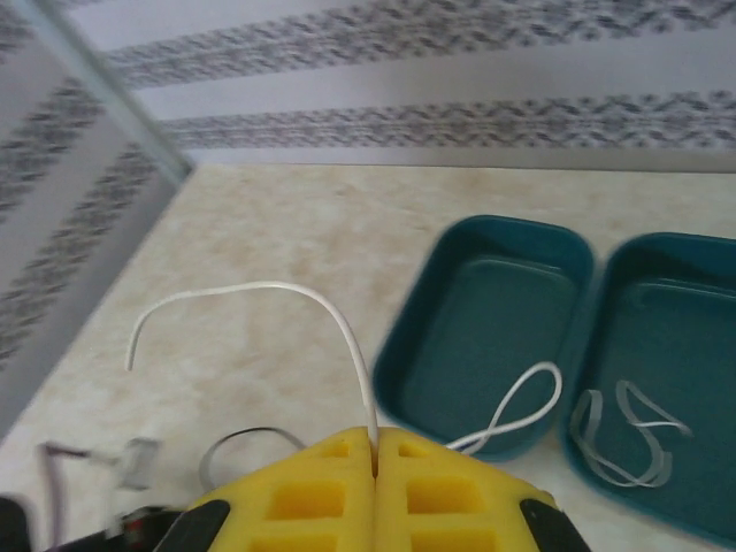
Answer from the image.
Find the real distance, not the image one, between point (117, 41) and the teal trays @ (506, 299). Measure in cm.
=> 67.7 cm.
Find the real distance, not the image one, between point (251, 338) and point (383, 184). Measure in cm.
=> 29.1 cm.
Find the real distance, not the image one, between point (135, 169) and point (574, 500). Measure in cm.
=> 84.5 cm.
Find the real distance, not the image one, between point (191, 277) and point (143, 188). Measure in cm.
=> 26.4 cm.
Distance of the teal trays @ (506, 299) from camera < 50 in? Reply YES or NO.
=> YES.
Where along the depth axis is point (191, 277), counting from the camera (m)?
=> 0.703 m.
